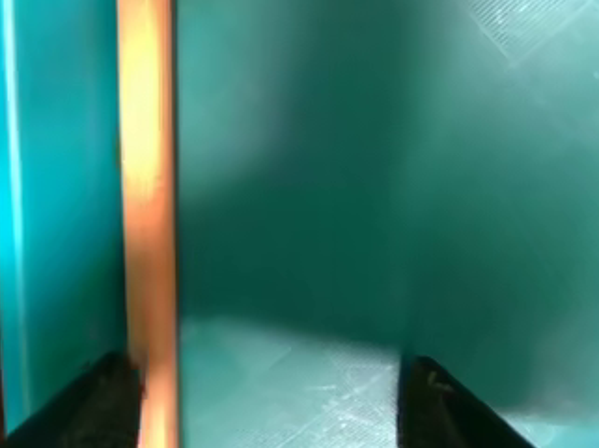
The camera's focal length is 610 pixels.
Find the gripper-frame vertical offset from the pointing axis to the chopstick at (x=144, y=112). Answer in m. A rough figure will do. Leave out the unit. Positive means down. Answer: -0.04
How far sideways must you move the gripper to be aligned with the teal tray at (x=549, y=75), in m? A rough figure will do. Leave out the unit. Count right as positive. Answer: +0.04
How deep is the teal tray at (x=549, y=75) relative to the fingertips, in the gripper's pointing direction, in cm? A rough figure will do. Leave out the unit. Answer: 1
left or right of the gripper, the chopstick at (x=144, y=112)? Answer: left
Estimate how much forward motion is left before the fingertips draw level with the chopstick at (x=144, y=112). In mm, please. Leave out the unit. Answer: 13
